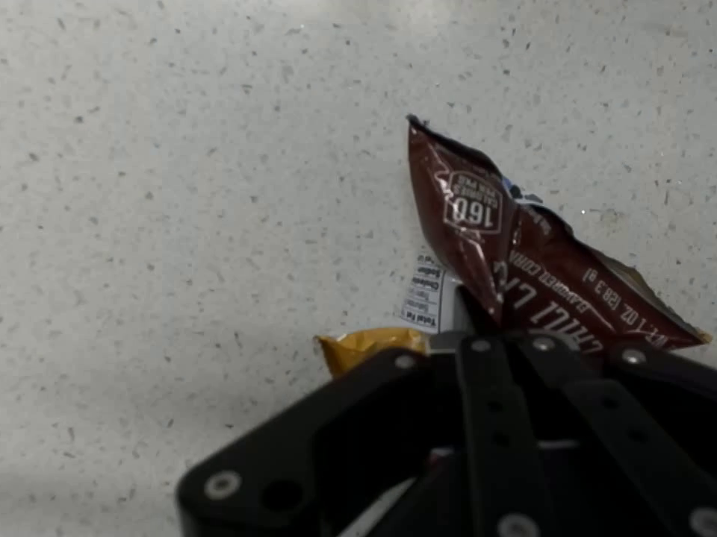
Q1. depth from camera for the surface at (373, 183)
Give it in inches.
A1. about 7.9 inches

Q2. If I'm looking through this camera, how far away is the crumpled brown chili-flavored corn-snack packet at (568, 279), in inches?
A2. about 6.2 inches

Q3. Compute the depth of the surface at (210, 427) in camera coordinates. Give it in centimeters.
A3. about 21.2 centimeters

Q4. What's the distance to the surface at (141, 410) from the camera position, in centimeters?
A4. about 20.9 centimeters

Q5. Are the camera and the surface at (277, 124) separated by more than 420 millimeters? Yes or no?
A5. no

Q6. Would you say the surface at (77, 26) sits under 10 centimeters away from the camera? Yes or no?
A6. no

